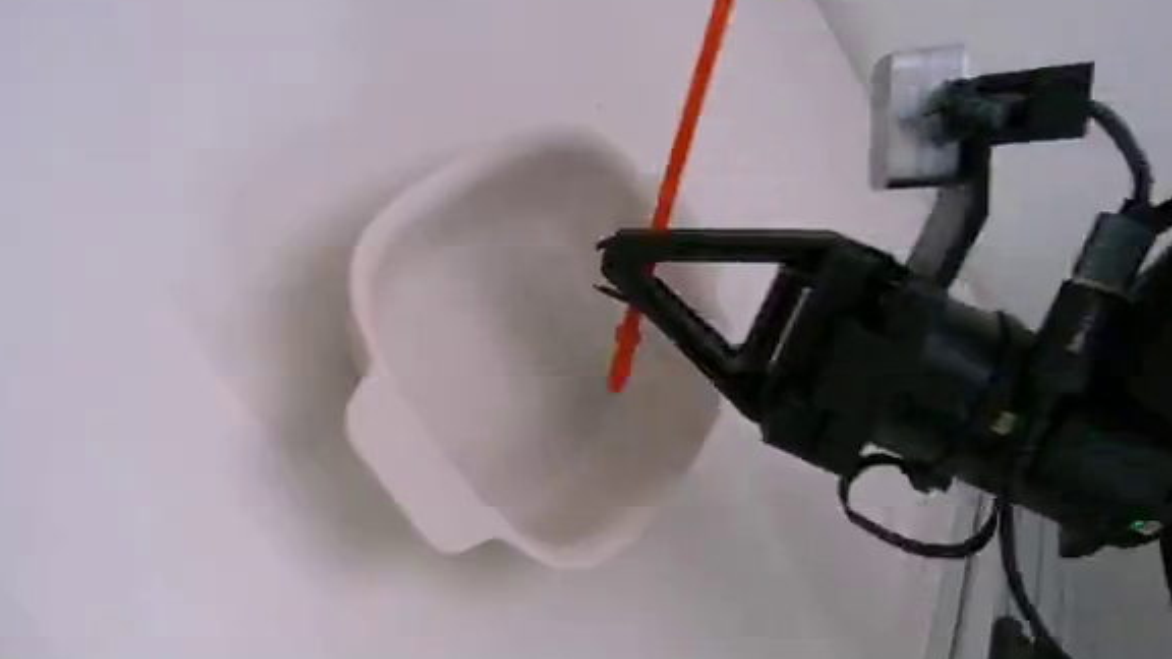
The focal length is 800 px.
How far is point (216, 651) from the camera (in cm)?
22.3
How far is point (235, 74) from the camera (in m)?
0.284
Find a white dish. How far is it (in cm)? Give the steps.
Pixel: (485, 420)
Endpoints: (449, 166), (582, 563)
Size in the image = sqrt((582 - 449)^2 + (563 - 166)^2) = 419 px
Actual size: about 15.3 cm
Distance = focal length * actual size / size in the image = 800 * 15.3 / 419 = 29.2 cm
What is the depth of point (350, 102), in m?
0.318
